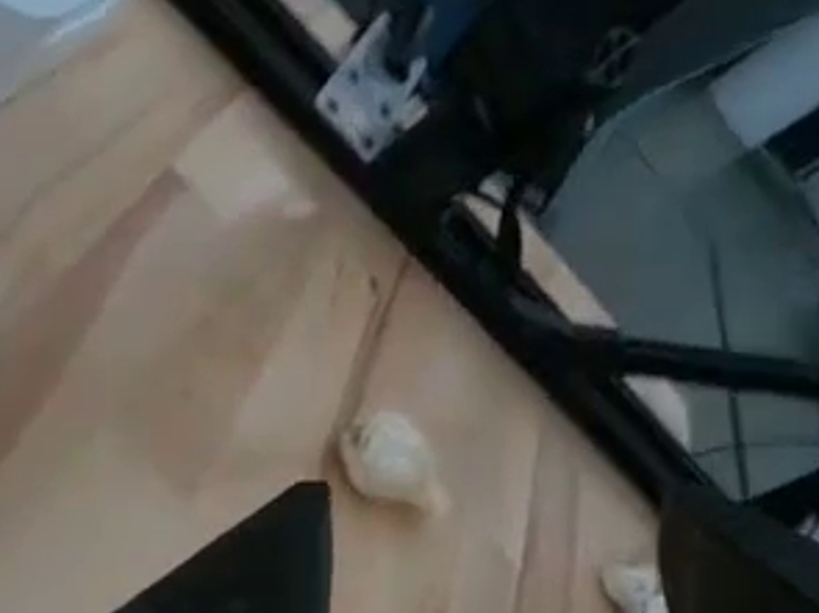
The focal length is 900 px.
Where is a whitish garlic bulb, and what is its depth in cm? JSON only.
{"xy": [381, 447], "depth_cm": 41.2}
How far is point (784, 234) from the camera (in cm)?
524.2
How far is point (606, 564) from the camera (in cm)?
57.1
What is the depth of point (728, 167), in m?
5.169
